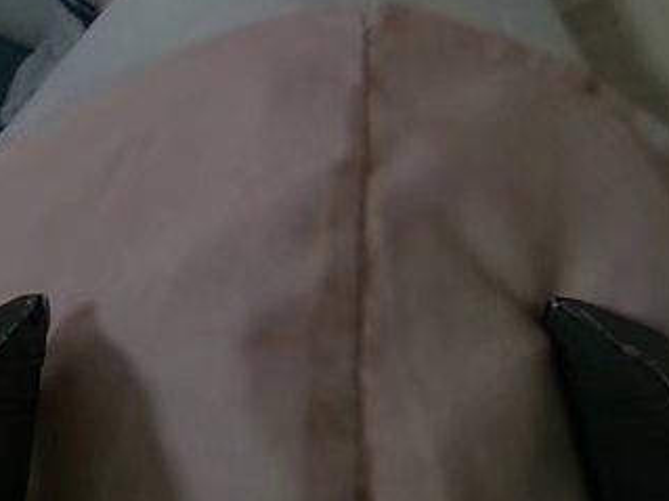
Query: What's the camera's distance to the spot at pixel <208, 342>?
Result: 10.2 centimeters.
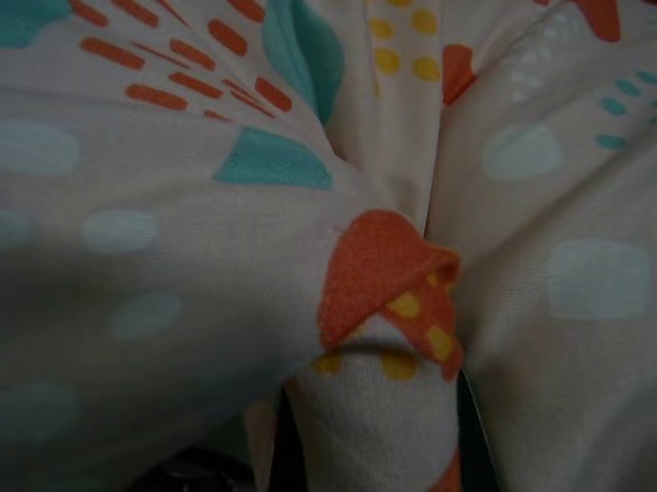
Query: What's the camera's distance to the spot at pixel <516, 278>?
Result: 7.6 centimeters.
